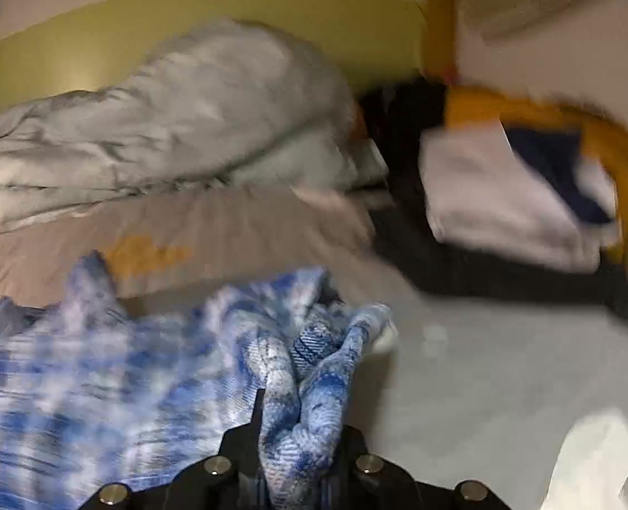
I want to know how far the surface at <477, 417> is from the camera.
Close to 19.9 centimetres.
Work out how far the surface at <193, 211> is from the camera's viewpoint.
Its depth is about 53.6 centimetres.
How far does the camera sit from the surface at <485, 404>?
I'd estimate 21.0 centimetres.
Taking depth into account, what's the distance between the surface at <62, 408> and the surface at <193, 211>?
About 41.6 centimetres apart.
Along the viewing direction, how far away is the surface at <494, 470>?
It's 16.1 centimetres away.
Tell me how far into the scene the surface at <62, 408> sits, measured from the camera.
Depth: 15.6 centimetres.
